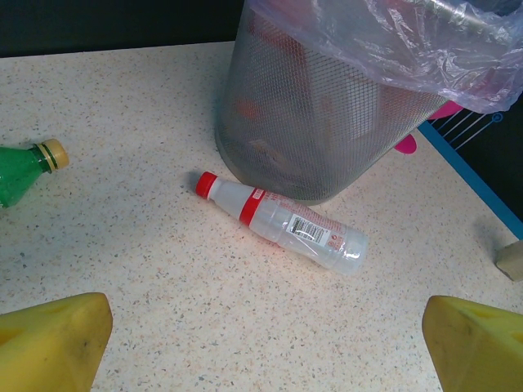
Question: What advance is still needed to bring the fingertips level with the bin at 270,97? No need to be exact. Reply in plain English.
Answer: Measured along the approach axis, the fingertips are short of the bin at 270,97 by 0.25 meters.

